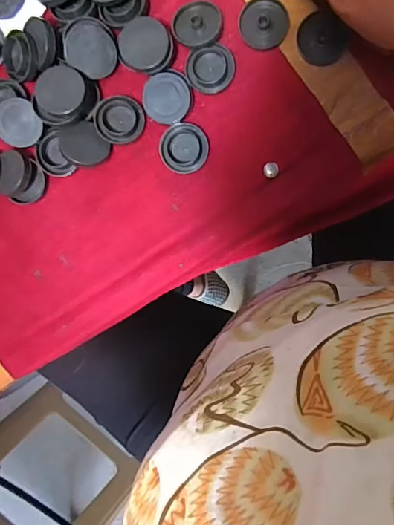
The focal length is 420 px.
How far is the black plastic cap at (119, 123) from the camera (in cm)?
29.3
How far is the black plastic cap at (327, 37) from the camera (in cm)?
27.7
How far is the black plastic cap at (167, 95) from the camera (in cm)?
28.6
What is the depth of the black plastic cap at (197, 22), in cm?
28.2
